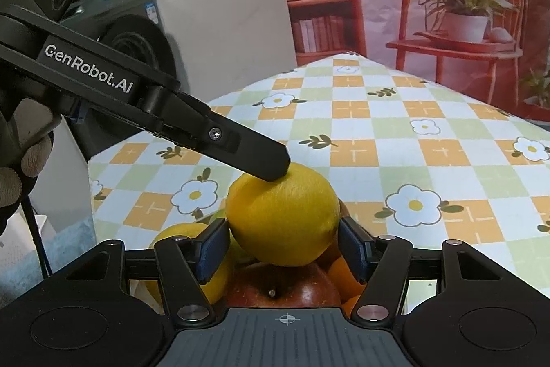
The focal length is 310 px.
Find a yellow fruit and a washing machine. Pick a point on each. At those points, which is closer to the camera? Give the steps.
Yellow fruit: pixel (285, 223), depth ≈ 12.2 cm
Washing machine: pixel (114, 10), depth ≈ 90.6 cm
Depths: 12.2 < 90.6
Closer: yellow fruit
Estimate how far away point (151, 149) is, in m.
0.428
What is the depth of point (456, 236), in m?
0.227
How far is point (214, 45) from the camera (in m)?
1.240
